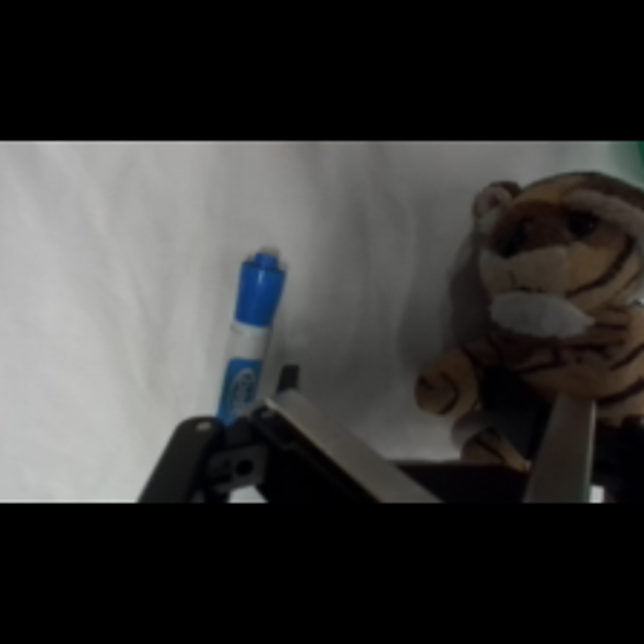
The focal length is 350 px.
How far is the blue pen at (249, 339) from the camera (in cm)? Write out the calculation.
True size ≈ 1.4 cm
Opposite edges: (232, 336), (266, 342)
Size in pixels = sqrt((266 - 232)^2 + (342 - 336)^2) = 35 px
Distance from the camera = focal length * true size / size in pixels = 350 * 1.4 / 35 = 14.0 cm
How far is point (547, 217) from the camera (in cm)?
11.1
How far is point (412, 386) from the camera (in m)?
0.17
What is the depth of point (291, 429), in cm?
9.6
